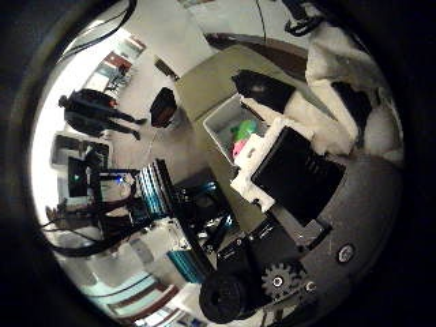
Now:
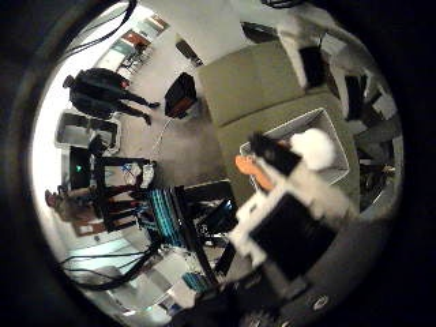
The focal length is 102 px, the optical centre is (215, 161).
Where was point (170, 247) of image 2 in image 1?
[157, 223]
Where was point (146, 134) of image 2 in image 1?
[136, 149]
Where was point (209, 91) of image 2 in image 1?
[185, 99]
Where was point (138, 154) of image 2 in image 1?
[130, 167]
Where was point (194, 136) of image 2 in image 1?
[178, 142]
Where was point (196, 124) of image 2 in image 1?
[179, 131]
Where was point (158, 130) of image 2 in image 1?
[147, 142]
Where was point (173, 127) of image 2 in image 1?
[160, 137]
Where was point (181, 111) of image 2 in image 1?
[165, 120]
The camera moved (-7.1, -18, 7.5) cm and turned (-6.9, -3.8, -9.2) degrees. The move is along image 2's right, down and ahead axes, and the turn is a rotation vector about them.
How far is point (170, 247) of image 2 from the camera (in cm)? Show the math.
Match in image 1: (157, 223)
Lens distortion: too large to triangulate
Depth by eye ≈ 31.7 cm
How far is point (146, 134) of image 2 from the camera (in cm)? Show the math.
Match in image 1: (136, 149)
Lens distortion: too large to triangulate
Depth by eye ≈ 167.6 cm
